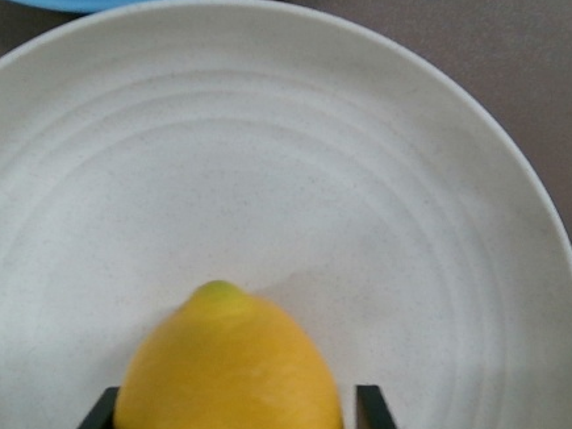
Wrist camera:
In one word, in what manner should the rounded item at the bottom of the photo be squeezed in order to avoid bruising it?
Gently
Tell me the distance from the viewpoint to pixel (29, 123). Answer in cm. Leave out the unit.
14.9
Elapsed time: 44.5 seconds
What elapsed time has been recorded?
44.5 seconds
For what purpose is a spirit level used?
A spirit level is used to check whether a surface is horizontal or vertical.
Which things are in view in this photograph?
Lemon, pale plate, blue object's edge, dark gripper fingers, brownish surface
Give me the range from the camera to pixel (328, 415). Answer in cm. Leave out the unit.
12.7
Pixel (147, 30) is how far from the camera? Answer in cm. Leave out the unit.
14.2
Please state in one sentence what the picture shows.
The picture shows a yellow lemon above a pale, speckled plate with concentric ridges, with dark gripper fingers visible at the bottom edge.
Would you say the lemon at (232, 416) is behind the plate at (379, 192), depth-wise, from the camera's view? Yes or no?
No
